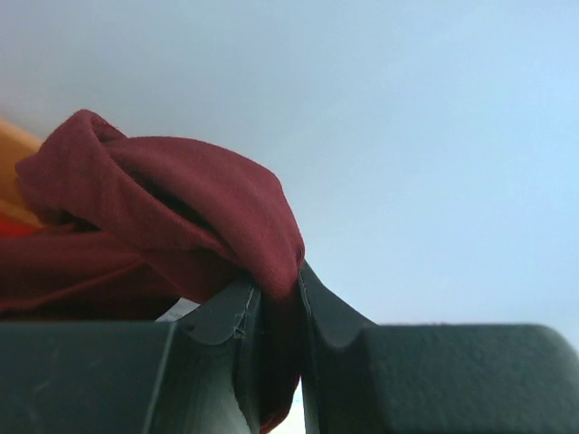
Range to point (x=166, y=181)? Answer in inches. Roughly 4.3 inches.
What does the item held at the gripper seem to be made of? Soft woven or knitted fabric
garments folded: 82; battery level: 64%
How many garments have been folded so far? 82 garments have been folded so far.
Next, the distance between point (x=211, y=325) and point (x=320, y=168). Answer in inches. Roughly 12.0 inches.
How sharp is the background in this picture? The background is soft and blurry, with little visible detail.
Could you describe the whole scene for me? A dark maroon piece of cloth is bunched up between two dark gripper fingers at the bottom of the view, with part of it trailing off to the left. Behind it is a plain, pale bluish-grey surface. Patches of orange and red show at the left edge.
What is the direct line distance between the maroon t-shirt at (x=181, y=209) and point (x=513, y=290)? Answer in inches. Roughly 28.0 inches.
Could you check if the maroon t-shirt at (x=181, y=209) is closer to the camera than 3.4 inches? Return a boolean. False
